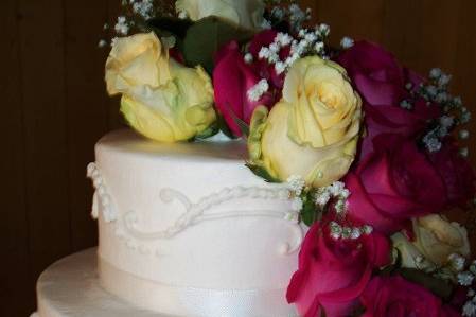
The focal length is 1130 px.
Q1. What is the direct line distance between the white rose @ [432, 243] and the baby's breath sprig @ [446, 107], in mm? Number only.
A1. 85

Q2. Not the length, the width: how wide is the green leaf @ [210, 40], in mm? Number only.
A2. 33

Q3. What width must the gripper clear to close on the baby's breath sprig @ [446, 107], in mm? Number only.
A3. 35

